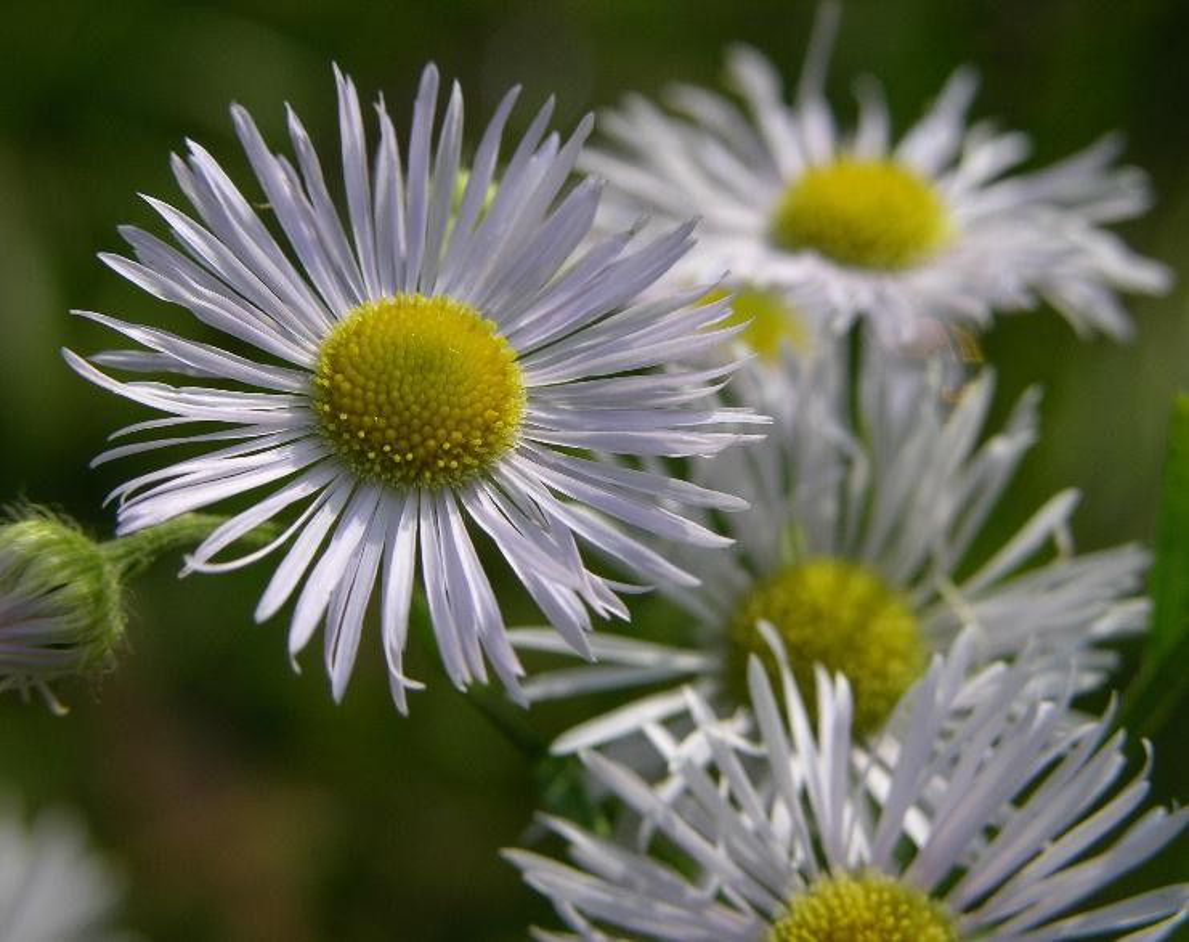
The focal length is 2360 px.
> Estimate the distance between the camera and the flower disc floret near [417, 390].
~6.9 cm
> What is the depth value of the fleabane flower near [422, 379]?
~6.9 cm
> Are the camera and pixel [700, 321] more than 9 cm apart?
no
